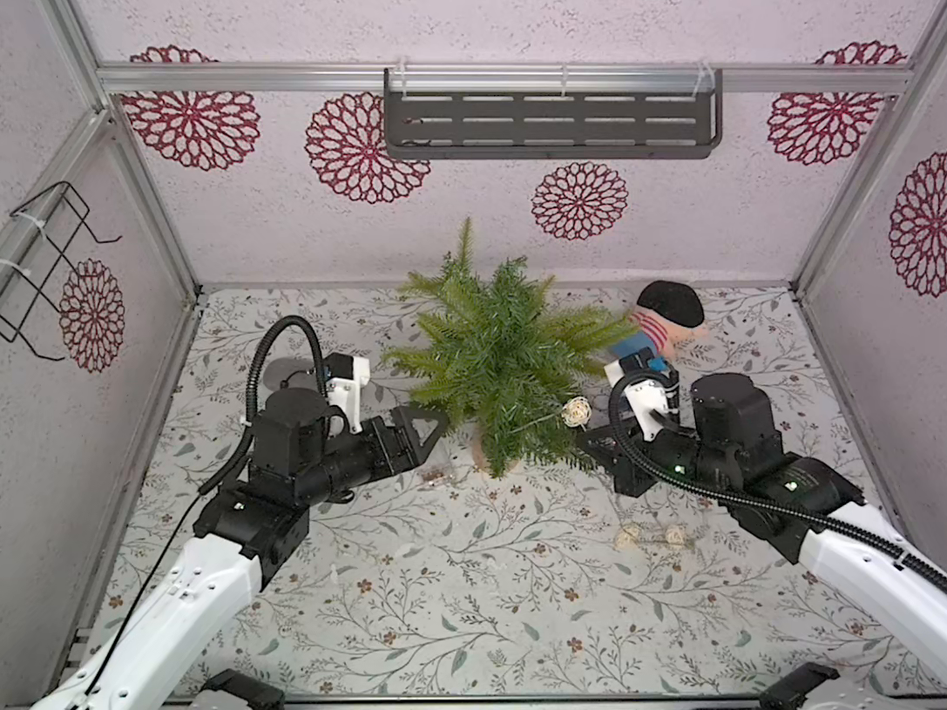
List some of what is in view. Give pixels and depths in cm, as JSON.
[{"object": "small green christmas tree", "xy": [502, 359], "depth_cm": 76.9}]
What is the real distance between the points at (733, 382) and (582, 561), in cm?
41.3
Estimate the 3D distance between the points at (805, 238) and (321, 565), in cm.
101.8
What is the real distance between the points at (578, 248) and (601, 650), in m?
0.709
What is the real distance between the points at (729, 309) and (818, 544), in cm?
74.8
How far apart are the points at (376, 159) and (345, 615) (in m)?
0.699
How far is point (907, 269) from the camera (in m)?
1.009
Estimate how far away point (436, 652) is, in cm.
82.7
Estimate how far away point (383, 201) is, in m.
1.141
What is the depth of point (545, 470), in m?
0.996
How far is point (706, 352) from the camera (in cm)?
114.2
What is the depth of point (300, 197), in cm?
112.7
